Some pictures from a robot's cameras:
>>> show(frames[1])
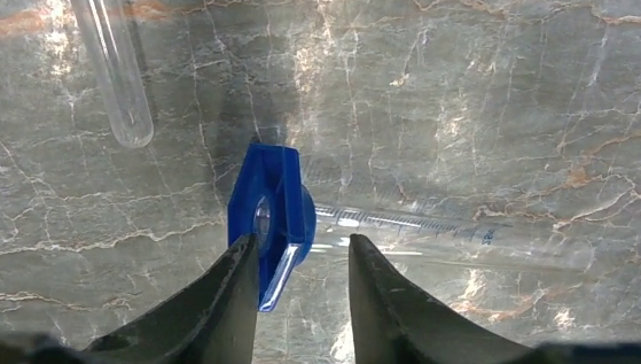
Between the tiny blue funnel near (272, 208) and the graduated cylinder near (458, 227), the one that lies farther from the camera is the graduated cylinder.
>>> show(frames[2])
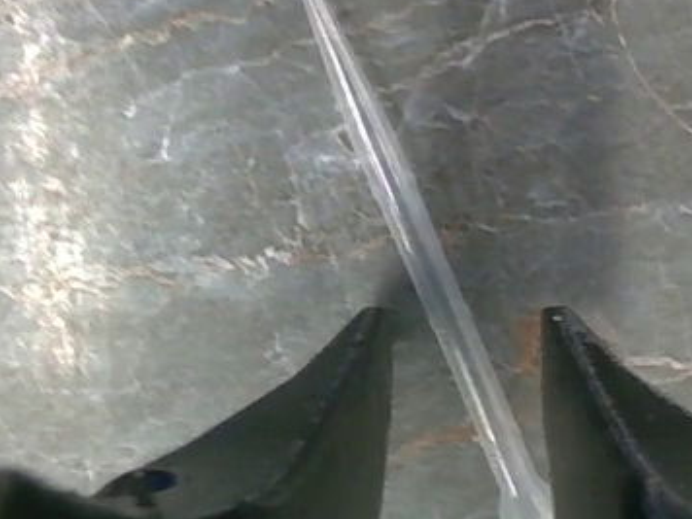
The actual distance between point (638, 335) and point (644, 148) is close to 36 millimeters.
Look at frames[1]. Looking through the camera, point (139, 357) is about 63 millimeters away.
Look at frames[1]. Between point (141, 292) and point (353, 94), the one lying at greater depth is point (141, 292).
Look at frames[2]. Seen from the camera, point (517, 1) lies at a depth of 133 millimeters.
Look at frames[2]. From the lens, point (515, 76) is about 138 millimeters away.
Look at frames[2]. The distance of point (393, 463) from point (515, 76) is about 78 millimeters.
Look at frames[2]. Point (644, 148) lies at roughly 141 millimeters from the camera.
